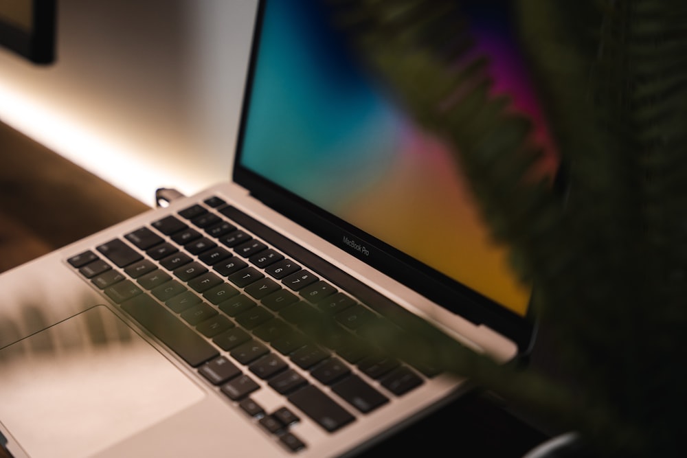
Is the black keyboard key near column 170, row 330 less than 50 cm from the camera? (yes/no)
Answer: no
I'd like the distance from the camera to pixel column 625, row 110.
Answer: 82.1 cm
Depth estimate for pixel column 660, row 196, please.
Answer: 81.6 cm
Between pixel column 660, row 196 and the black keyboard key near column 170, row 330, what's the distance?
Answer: 35.7 cm
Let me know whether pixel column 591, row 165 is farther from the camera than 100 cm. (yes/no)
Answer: no
